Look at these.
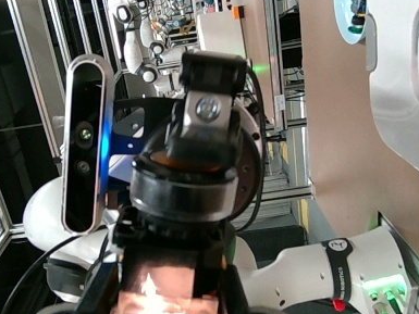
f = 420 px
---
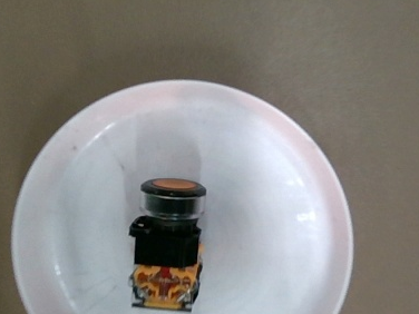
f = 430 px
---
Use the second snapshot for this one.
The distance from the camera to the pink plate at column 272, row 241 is 24 cm.
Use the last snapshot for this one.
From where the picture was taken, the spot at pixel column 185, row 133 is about 24 cm away.
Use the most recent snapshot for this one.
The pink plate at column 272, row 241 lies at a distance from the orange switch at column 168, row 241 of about 6 cm.
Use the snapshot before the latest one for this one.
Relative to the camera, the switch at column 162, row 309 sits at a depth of 14 cm.
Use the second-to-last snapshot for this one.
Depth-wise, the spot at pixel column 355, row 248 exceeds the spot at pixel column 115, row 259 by 71 cm.
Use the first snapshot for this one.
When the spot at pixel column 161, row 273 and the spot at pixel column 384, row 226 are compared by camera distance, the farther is the spot at pixel column 384, row 226.
